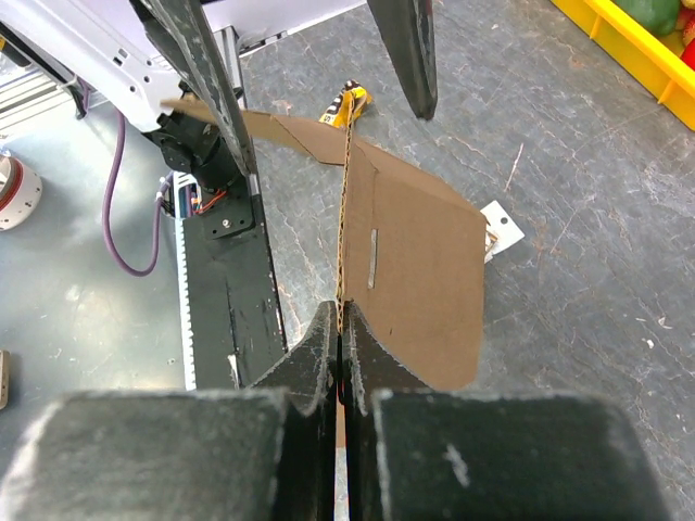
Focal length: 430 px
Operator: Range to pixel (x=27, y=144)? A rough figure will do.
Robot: ~75 centimeters
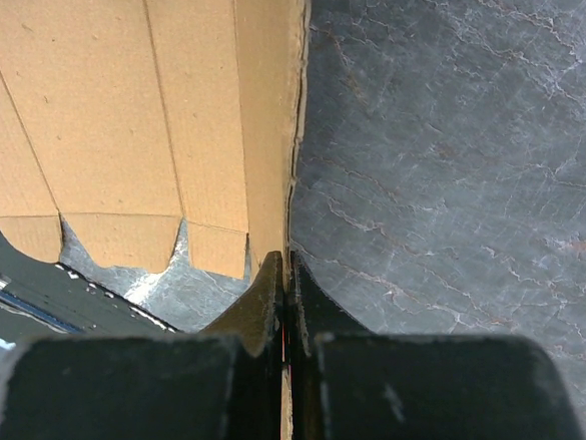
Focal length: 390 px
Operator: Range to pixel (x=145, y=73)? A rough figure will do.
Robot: ~22 centimeters
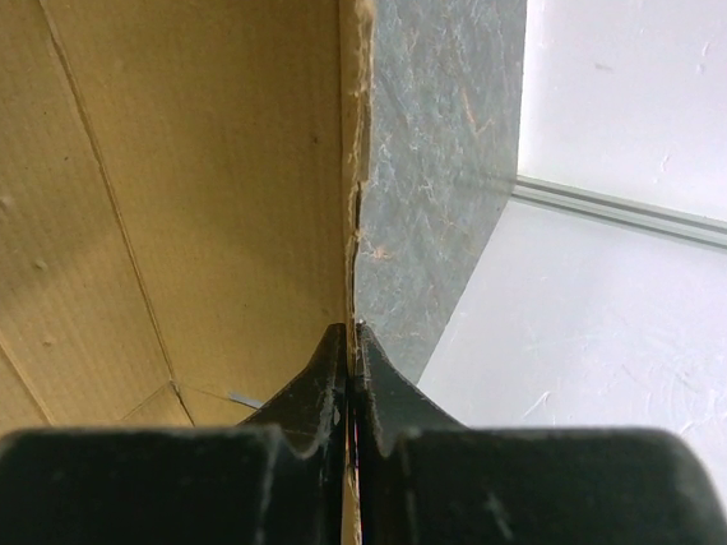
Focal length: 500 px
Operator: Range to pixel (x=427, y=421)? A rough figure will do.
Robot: ~8 centimeters
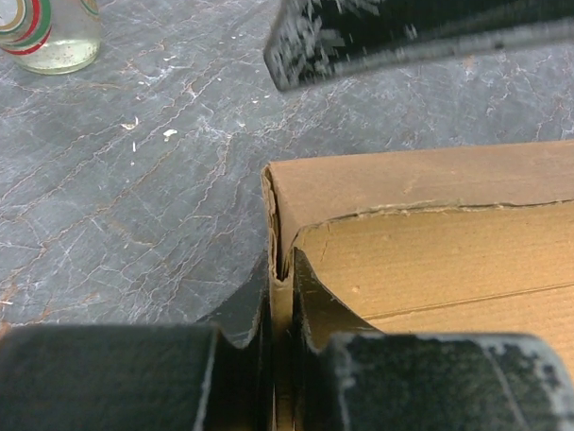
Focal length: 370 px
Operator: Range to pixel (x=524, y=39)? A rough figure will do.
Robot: ~7 centimeters
